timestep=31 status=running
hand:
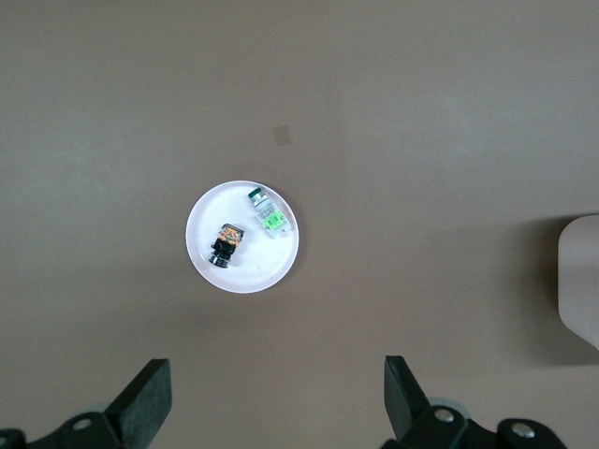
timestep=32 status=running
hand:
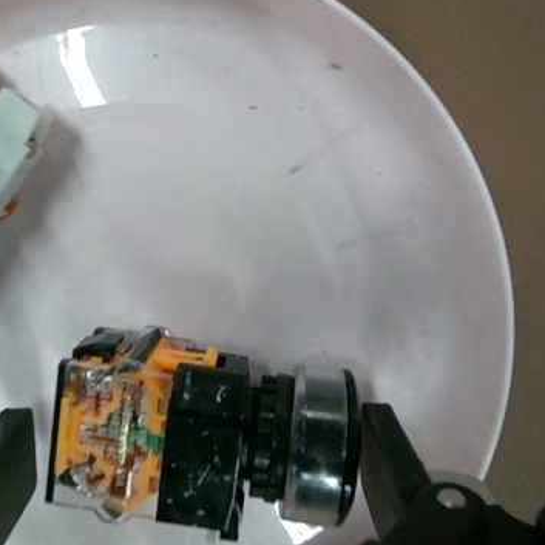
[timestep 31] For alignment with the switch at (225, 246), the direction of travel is left.
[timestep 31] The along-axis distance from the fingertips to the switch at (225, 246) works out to 0.42 m.
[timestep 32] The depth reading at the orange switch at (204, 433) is 0.13 m.
